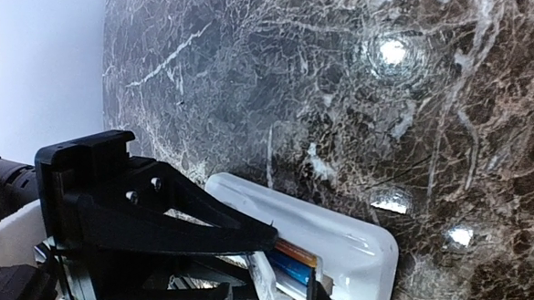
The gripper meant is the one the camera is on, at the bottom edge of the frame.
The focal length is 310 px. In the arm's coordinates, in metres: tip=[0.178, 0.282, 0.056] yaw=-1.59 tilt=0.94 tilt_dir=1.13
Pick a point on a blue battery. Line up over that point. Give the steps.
Blue battery: pixel (298, 270)
Spot straight below the gripper: (326, 267)
Gap right in the picture ≈ -0.012 m
Gap up in the picture ≈ -0.005 m
Picture right, in the arm's axes = (cos(yaw), sin(yaw)) = (cos(-1.59), sin(-1.59)) = (-0.019, -1.000)
Picture up, in the arm's axes = (-sin(yaw), cos(yaw)) = (1.000, -0.019)
Move = gap right × picture right + gap up × picture up = -0.012 × (-0.019, -1.000) + (-0.005) × (1.000, -0.019) = (-0.005, 0.012) m
Target = tip + move = (0.178, 0.282) + (-0.005, 0.012) = (0.173, 0.294) m
Distance to move = √((-0.005)² + 0.012²) = 0.013 m
Lined up before moving (within 0.02 m)? 0.013 < 0.02, so yes
